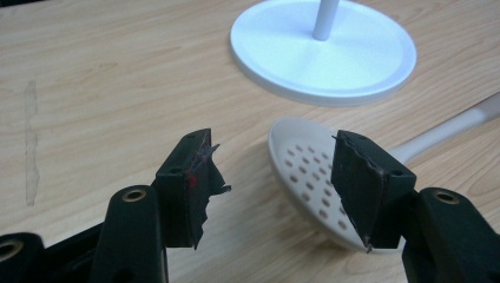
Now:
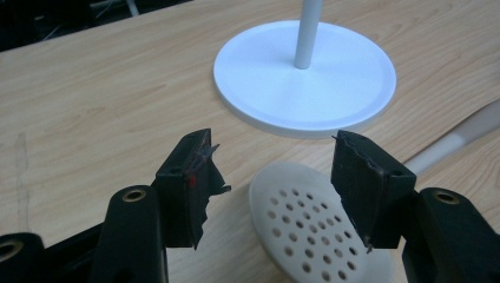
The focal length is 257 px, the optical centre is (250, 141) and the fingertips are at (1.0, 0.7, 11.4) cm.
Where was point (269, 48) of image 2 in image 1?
[288, 20]
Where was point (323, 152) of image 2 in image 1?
[338, 120]
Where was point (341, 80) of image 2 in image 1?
[360, 54]
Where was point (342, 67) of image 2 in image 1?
[362, 42]
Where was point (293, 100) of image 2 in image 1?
[310, 69]
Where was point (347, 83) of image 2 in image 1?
[366, 56]
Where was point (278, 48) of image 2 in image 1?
[297, 21]
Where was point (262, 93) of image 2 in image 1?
[279, 60]
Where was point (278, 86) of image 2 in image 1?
[296, 55]
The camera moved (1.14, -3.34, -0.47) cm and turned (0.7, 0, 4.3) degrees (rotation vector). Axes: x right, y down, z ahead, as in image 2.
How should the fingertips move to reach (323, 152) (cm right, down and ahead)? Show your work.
Same point in image 1: (338, 120)
Lens distortion: small
Without the rotation = (338, 120) rotated by (-0.7, 0, -4.3) degrees = (336, 117)
Shift in y = 117 − 152 = -35 px
Pixels from centre = 117 − 141 = -24 px
Depth = (focal length × move down − pixels from centre × move ahead) / shift = (257 × (-3.34) − (-24) × (-0.47)) / (-35) = (-858.38 − 11.28) / (-35) = -869.66 / (-35) = 24.8 cm
Right of the camera = (x − centre x) × depth / focal length = (323 − 250) × 24.8 / 257 = 7.0 cm
Down from the camera = (y − centre y) × depth / focal length = (152 − 141) × 24.8 / 257 = 1.1 cm
Offset = (right, down, depth) − fingertips = (7.0, 1.1, 24.8) − (1.0, 0.7, 11.4) = (6.0, 0.4, 13.4) cm
Between the fingers? no
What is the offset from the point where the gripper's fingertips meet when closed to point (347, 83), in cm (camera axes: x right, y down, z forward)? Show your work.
Same point in image 1: (366, 56)
Lens distortion: small
Without the rotation = (366, 56) rotated by (-0.7, 0, -4.3) degrees = (359, 51)
Shift in y = 51 − 83 = -32 px
Pixels from centre = 51 − 141 = -90 px
Depth = (focal length × move down − pixels from centre × move ahead) / shift = (257 × (-3.34) − (-90) × (-0.47)) / (-32) = (-858.38 − 42.3) / (-32) = -900.68 / (-32) = 28.1 cm
Right of the camera ≈ 10.7 cm
Down from the camera ≈ -6.5 cm
Offset = (right, down, depth) − fingertips = (10.7, -6.5, 28.1) − (1.0, 0.7, 11.4) = (9.7, -7.2, 16.7) cm
Between the fingers? no
